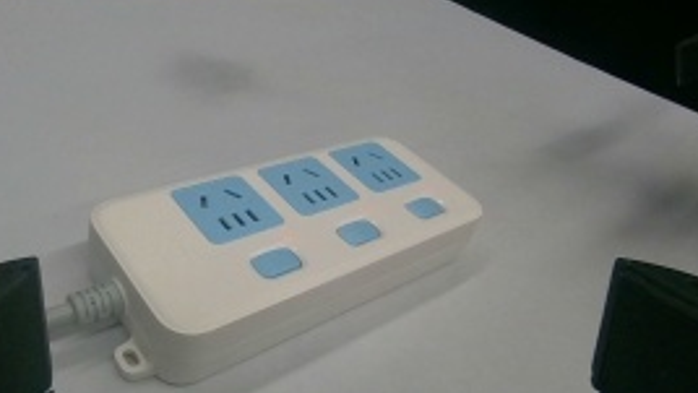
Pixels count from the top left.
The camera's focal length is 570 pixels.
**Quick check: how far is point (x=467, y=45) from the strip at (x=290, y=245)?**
40.2cm

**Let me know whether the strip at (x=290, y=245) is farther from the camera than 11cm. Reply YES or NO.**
YES

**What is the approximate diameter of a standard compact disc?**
A standard compact disc is approximately 12 centimetres in diameter.

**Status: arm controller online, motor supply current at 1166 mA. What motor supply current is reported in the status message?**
1166 mA

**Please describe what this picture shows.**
A white power strip with three blue socket panels and three blue switches lies on a pale surface, with dark gripper fingers at the lower edges of the view.

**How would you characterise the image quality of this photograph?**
Somewhat dim, soft and grainy

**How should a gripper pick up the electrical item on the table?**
It should grasp the casing firmly across its narrower sides, avoiding the switches and any pull on the cable.

